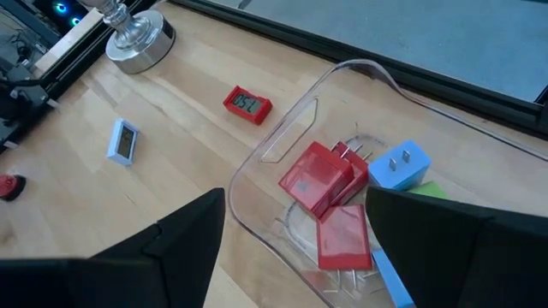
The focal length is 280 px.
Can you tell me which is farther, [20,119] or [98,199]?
[20,119]

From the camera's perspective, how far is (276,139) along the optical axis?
0.351 metres

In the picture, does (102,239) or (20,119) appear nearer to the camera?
(102,239)

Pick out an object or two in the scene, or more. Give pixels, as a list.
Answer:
- clear tray (256, 185)

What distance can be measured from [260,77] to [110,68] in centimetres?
33.6

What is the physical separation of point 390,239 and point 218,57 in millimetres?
425

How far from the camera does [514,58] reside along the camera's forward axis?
1.167 meters

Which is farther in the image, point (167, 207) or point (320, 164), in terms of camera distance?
point (167, 207)

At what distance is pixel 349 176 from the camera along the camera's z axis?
0.258 meters

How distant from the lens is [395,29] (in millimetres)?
1428

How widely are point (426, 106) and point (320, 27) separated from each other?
57.49 inches

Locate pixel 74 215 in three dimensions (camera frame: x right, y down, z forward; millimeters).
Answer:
(-292, 92, 404)

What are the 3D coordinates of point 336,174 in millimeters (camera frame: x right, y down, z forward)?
(57, 19, 249)

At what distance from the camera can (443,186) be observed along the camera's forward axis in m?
0.268

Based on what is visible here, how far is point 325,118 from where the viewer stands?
1.119 feet

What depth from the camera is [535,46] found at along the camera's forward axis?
1.159 m

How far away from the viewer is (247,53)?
436mm

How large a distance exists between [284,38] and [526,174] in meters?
0.328
